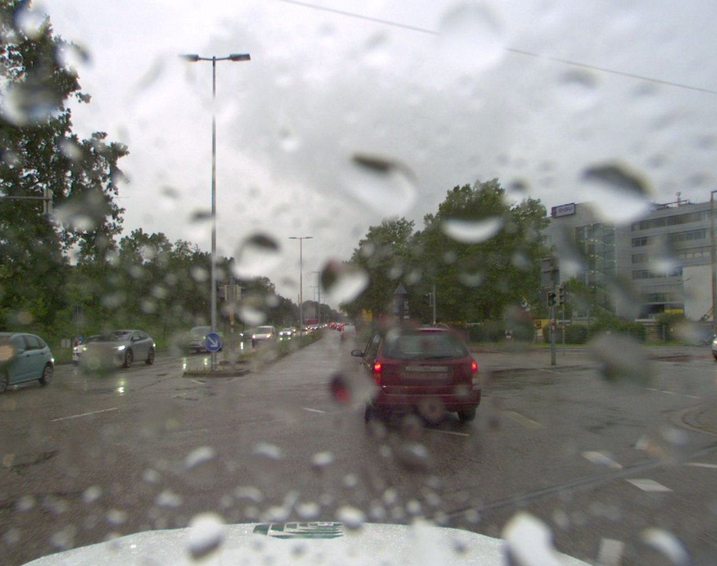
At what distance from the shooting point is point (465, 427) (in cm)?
767

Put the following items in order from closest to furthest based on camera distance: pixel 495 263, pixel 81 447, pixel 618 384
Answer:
pixel 81 447
pixel 618 384
pixel 495 263

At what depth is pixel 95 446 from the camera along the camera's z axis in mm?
6309

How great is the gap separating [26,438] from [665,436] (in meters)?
8.44

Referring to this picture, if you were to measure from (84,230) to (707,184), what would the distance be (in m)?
33.7

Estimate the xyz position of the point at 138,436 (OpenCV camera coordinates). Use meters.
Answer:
(-3.05, 2.09, 7.03)

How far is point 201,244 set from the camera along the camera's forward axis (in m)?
17.2

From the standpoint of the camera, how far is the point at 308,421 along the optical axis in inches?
321

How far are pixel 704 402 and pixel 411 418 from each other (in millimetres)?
6382

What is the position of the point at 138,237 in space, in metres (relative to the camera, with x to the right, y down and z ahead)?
(-27.14, -5.43, 63.69)

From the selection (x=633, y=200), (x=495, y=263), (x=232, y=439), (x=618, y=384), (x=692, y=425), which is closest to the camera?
(x=692, y=425)

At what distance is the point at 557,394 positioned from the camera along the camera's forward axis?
12.0 meters

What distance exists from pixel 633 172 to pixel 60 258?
26460 millimetres

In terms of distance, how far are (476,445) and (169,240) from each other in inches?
2552

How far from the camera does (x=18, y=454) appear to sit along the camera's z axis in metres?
6.04

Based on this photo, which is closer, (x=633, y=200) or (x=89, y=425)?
(x=89, y=425)

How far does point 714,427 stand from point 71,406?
415 inches

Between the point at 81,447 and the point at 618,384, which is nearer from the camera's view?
the point at 81,447

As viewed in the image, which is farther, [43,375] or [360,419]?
[43,375]

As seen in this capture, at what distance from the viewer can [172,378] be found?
1645cm

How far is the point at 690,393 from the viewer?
12.0m

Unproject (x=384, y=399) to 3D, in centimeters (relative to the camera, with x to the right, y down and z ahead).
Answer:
(30, 156, 736)

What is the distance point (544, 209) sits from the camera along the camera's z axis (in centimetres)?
5284
